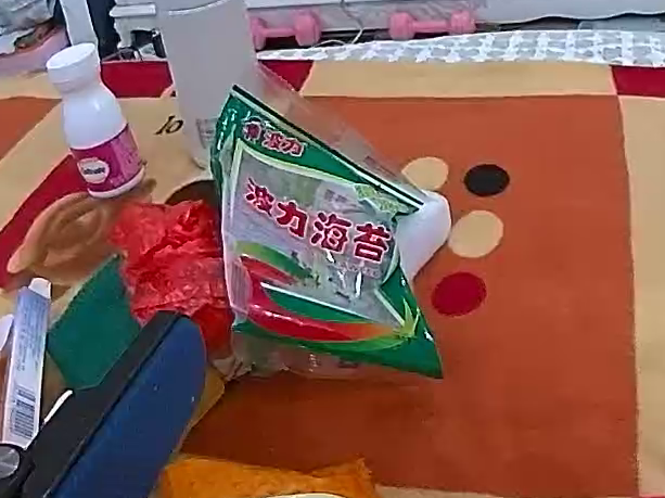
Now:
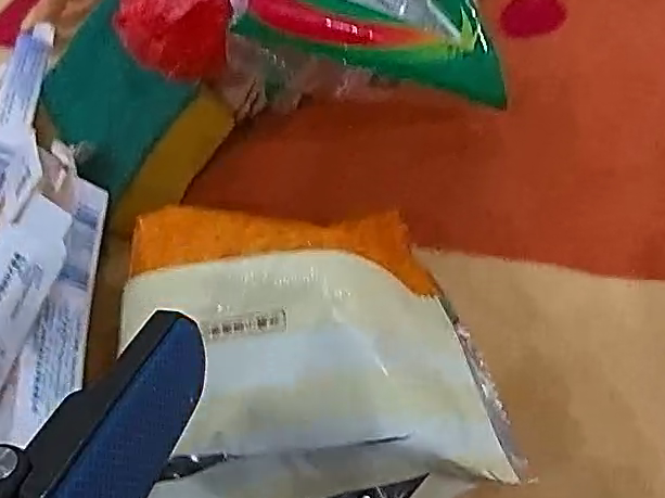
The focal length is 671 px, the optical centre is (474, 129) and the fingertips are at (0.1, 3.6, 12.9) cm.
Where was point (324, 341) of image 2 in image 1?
out of view
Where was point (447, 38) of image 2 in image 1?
[394, 327]
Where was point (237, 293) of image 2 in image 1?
out of view
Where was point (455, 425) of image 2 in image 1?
out of view
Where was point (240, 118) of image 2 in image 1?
[227, 381]
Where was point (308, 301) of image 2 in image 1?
out of view
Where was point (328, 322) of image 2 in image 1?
out of view
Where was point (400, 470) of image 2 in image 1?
out of view
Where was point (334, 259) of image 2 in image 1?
out of view
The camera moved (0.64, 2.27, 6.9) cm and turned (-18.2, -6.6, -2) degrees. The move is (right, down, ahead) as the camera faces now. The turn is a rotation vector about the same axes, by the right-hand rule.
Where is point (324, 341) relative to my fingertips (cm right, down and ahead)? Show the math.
In image 1: out of view, so can't triangulate
Depth by eye ≈ 14.8 cm
Right of the camera ≈ -3.5 cm
Down from the camera ≈ 4.9 cm
Offset = (right, down, depth) - fingertips = (-3.5, 4.9, 14.8) - (0.1, 3.6, 12.9) = (-3.6, 1.3, 1.9) cm
Between the fingers? maybe
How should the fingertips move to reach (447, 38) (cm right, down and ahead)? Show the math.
In image 1: (394, 327)
Lens distortion: too large to triangulate
Depth by eye ≈ 22.9 cm
Right of the camera = (x - centre x) × depth / focal length = (447 - 474) × 22.9 / 671 = -0.9 cm
Down from the camera = (y - centre y) × depth / focal length = (38 - 129) × 22.9 / 671 = -3.1 cm
Offset = (right, down, depth) - fingertips = (-0.9, -3.1, 22.9) - (0.1, 3.6, 12.9) = (-1.0, -6.7, 10.0) cm
Between the fingers? no
